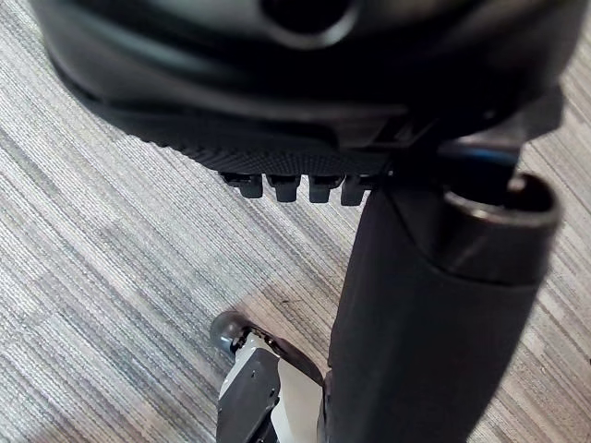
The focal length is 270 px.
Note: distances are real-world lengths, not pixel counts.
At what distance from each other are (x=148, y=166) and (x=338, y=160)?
491mm

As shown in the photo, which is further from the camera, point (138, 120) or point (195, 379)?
point (195, 379)

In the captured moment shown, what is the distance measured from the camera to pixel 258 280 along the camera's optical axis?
465 millimetres

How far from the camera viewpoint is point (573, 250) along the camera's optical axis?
0.66m

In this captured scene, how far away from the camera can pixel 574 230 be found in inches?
26.57

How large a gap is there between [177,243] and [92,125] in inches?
9.34

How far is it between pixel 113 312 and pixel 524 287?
521 millimetres

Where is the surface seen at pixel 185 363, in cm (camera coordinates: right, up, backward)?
(-19.3, -20.2, -43.5)

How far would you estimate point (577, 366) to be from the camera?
23.06 inches

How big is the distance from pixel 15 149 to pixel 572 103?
4.359 ft

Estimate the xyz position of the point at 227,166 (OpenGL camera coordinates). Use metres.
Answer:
(-0.022, 0.019, -0.077)

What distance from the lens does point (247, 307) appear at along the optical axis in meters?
0.46

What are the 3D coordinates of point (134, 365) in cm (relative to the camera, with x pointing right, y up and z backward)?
(-26.5, -19.9, -42.2)

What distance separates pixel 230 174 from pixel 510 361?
0.303ft

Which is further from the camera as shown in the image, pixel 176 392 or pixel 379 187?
pixel 176 392

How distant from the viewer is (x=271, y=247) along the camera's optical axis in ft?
1.57

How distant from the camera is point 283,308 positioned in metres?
0.46

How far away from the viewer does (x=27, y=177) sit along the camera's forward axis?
0.41 metres

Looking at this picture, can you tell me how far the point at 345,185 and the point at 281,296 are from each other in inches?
15.27

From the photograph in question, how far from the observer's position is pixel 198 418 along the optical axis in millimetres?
426

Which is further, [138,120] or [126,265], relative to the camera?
[126,265]
